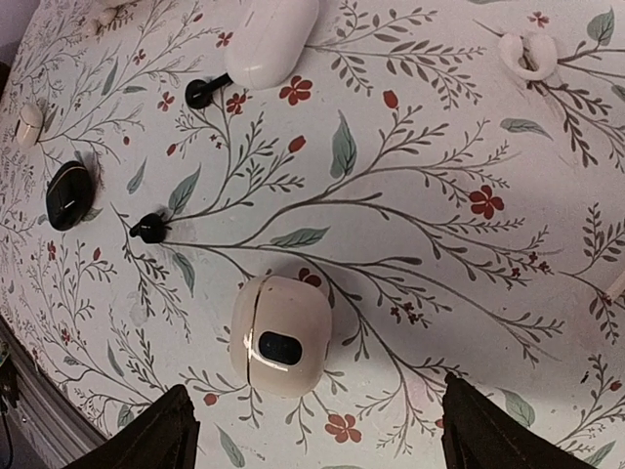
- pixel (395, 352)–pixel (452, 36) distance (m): 0.15
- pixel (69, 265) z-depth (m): 0.22
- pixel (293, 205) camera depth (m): 0.15
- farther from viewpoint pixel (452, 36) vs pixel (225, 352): pixel (225, 352)
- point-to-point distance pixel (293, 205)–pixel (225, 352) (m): 0.09
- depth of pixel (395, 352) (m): 0.14
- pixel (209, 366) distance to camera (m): 0.17
